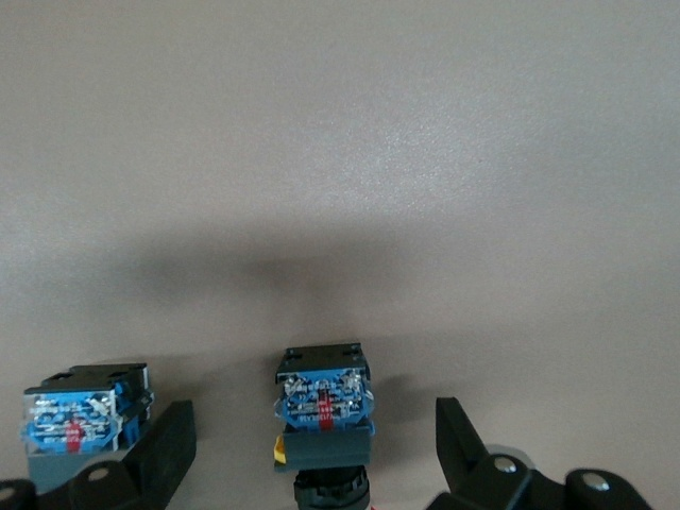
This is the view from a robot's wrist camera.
The distance separating the red button near (321, 398) from the fingertips is 1.0 centimetres.
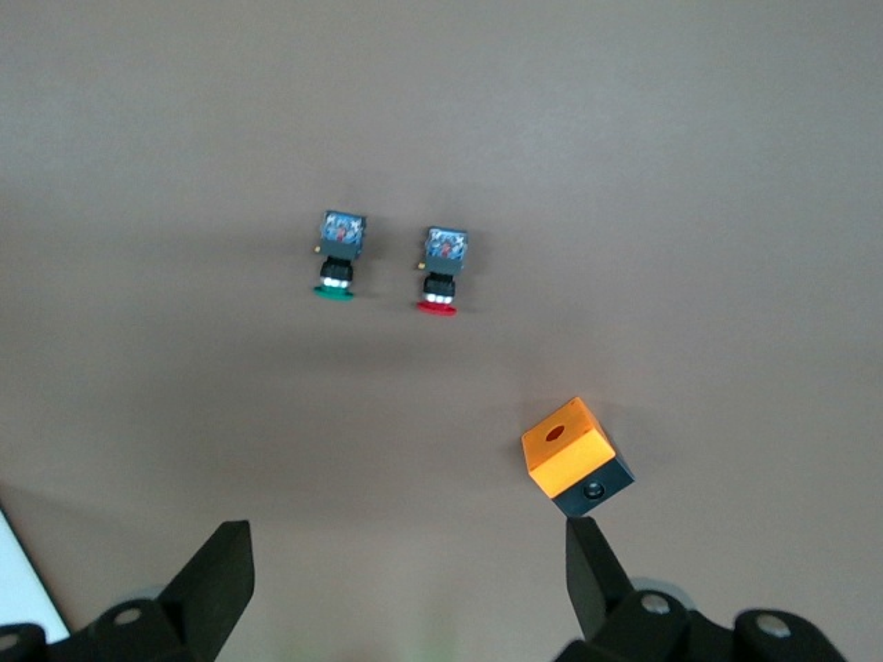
The distance separating the orange box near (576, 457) from the fingertips is 33.6 centimetres.
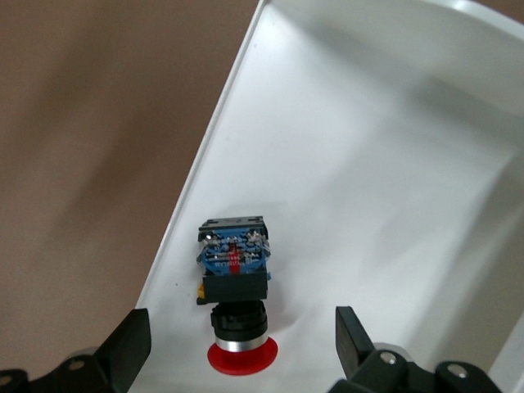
The distance separating the red button near (235, 282) from the fingertips is 1.6 centimetres.
